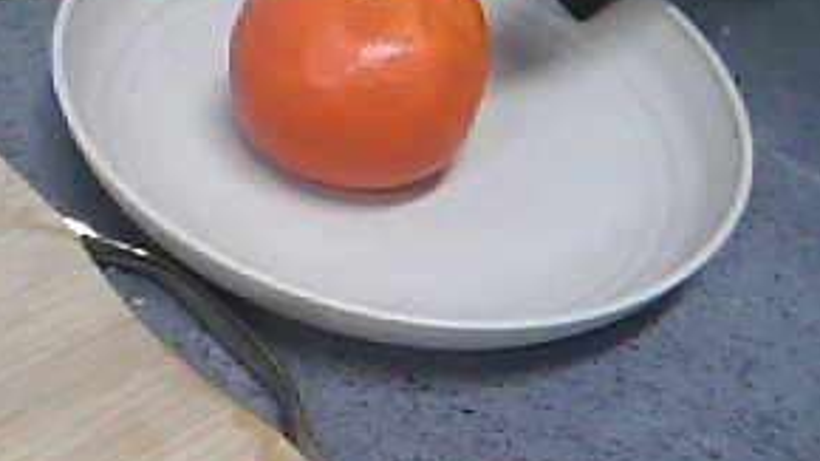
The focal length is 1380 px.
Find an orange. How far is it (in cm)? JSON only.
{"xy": [360, 35], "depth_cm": 36.6}
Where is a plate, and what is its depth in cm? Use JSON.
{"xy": [598, 176], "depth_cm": 41.5}
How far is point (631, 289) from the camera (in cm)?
37.0
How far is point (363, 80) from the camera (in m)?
0.369
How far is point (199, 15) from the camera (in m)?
0.437
